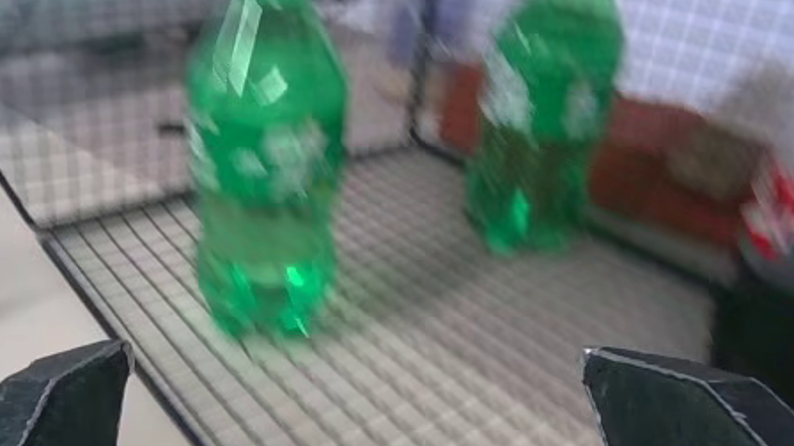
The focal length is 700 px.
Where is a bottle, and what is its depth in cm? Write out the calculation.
Location: (266, 85)
Endpoints: (188, 123), (344, 123)
Span in the image = 344 - 188 = 156 px
Physical span ≈ 5.9 cm
Distance = focal length · physical span / span in the image = 700 · 5.9 / 156 = 26.5 cm
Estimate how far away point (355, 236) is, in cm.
37.4
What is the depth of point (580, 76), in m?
0.323
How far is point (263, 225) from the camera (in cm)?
26.9
